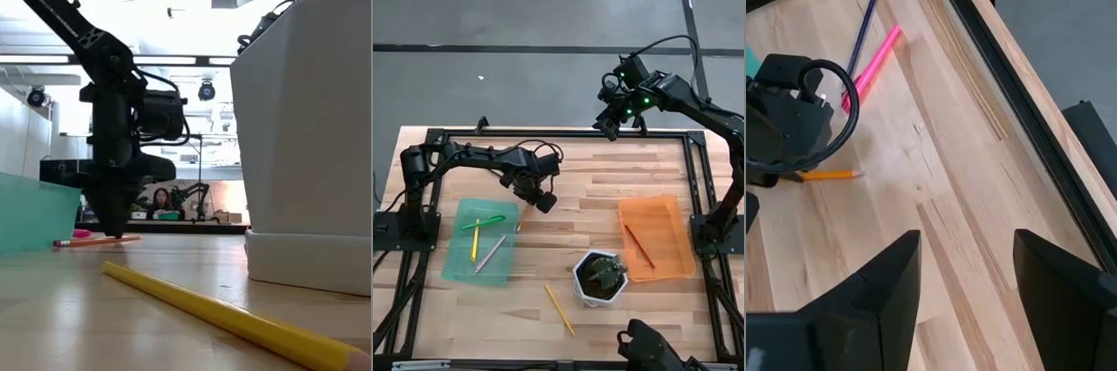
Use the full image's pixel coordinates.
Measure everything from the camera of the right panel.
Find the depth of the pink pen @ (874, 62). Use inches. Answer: Roughly 17.1 in.
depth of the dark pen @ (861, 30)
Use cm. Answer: Somewhere near 46.2 cm.
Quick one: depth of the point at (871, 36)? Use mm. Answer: The point at (871, 36) sits about 460 mm away.
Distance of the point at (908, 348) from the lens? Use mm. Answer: Its depth is about 84 mm.
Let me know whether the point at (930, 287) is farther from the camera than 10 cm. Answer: Yes.
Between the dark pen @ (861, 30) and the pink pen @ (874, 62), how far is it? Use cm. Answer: It comes to 6.6 cm.
